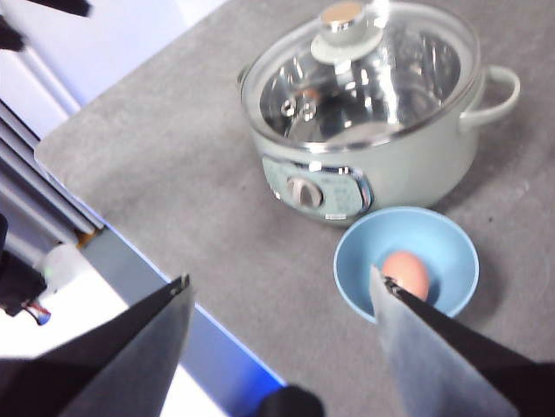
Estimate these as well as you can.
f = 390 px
Q: Depth check: is the egg at x=405, y=274 in front of the spot at x=378, y=296 from the camera's point of view?
A: no
Q: Given the spot at x=225, y=15 and the spot at x=533, y=86, return the one farther from the camera.
A: That would be the spot at x=225, y=15.
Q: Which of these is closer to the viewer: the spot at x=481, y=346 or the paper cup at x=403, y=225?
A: The camera can't see the paper cup from here.
